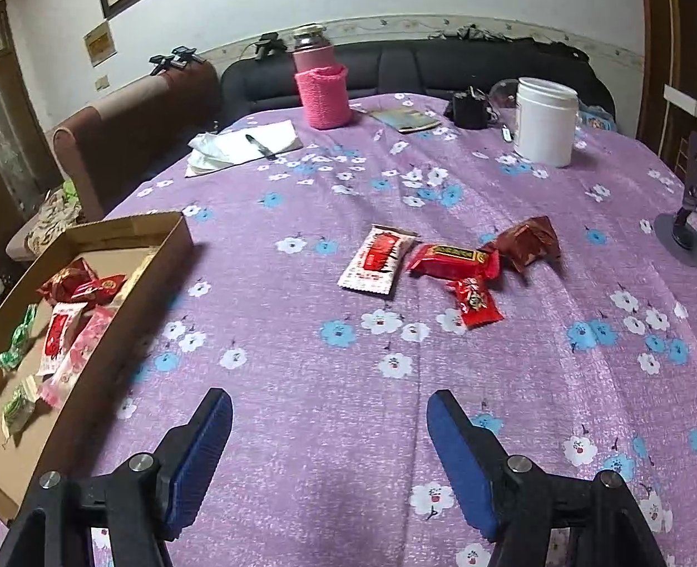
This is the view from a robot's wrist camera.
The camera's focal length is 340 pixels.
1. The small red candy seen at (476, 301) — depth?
21.3 cm
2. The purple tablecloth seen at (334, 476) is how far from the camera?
15.0 cm
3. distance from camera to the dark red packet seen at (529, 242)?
23.2 cm
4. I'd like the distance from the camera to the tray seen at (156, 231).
30.7 cm
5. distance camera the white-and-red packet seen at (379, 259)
25.2 cm
